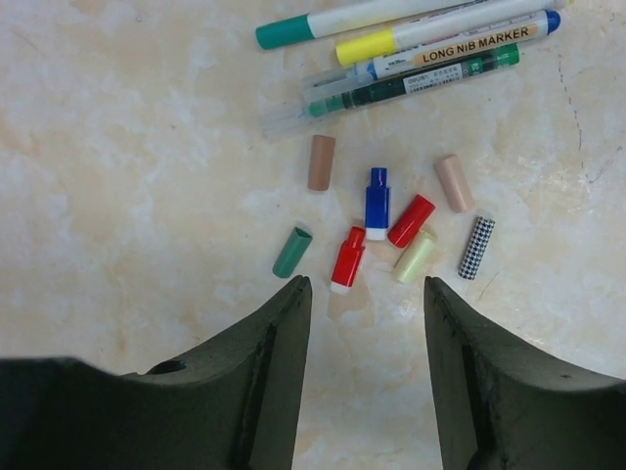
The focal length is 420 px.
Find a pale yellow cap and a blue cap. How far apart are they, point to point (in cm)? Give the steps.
Pale yellow cap: at (416, 257), depth ≈ 23.6 cm
Blue cap: at (376, 204), depth ≈ 23.3 cm
Offset in the image plane ≈ 3.7 cm
Depth offset = 23.6 - 23.3 = 0.3 cm
Straight-line distance = √(offset in the image plane² + depth offset²) = √(3.7² + 0.3²) = 3.7 cm
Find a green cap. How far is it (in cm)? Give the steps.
Location: (291, 252)
Opposite edges: (279, 277), (304, 230)
Size in pixels = √((304 - 279)² + (277 - 230)²) = 53 px
Physical size ≈ 3.3 cm
Distance from the camera = focal length × physical size / size in pixels = 420 × 3.3 / 53 = 26.2 cm
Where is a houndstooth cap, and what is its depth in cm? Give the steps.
Location: (475, 249)
Opposite edges: (464, 278), (486, 217)
Size in pixels = √((486 - 464)² + (278 - 217)²) = 65 px
Physical size ≈ 3.6 cm
Distance from the camera = focal length × physical size / size in pixels = 420 × 3.6 / 65 = 23.3 cm
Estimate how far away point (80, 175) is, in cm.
27.3
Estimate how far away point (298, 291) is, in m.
0.128
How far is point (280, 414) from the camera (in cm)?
9.8
